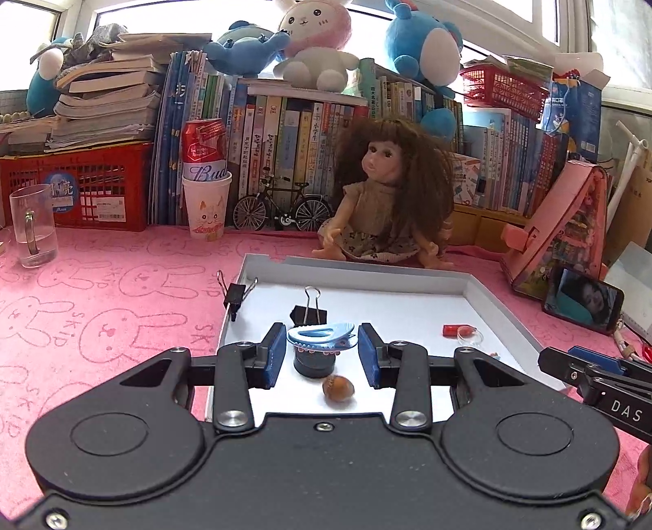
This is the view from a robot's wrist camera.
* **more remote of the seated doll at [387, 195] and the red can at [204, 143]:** The seated doll.
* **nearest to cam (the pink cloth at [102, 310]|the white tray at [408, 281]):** The pink cloth.
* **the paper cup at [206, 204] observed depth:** 16 in.
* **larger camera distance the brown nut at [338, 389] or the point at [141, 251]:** The point at [141, 251].
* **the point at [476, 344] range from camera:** 12 in.
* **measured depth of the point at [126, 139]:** 14 in.
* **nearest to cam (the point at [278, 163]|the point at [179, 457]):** The point at [179, 457].
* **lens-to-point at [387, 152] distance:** 16 in.
